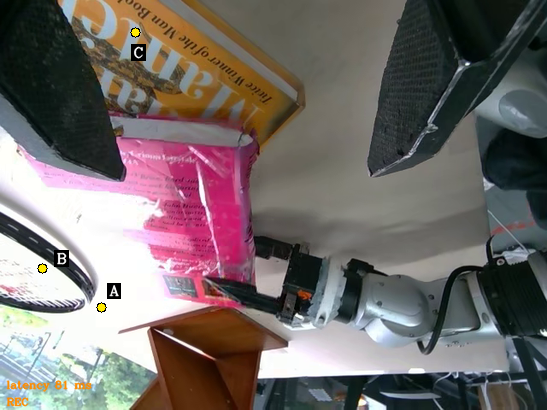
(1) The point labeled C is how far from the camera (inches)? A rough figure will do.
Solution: about 8 in
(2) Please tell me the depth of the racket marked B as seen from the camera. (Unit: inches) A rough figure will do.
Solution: about 19 in
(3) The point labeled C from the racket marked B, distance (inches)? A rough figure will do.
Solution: about 17 in
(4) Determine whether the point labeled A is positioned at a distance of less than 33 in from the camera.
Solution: yes
